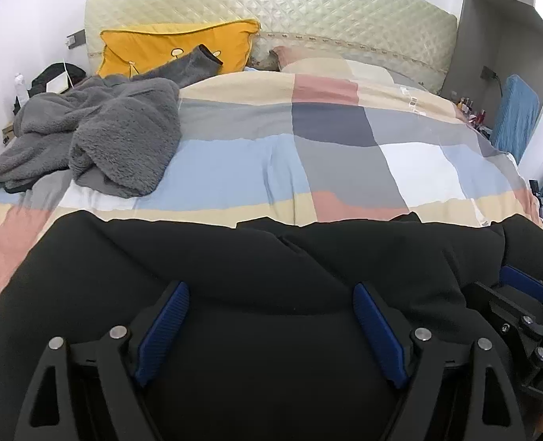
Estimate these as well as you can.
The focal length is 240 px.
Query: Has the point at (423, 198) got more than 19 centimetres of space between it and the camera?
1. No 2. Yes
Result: 2
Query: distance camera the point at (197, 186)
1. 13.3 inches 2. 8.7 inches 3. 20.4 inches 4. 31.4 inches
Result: 1
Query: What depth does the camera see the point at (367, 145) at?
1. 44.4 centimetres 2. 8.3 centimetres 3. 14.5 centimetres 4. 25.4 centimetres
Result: 1
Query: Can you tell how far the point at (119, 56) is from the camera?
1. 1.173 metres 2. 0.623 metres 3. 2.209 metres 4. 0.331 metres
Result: 2
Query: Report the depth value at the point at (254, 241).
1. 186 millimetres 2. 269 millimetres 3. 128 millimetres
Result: 3
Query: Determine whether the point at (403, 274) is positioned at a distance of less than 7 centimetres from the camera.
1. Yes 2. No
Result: 2
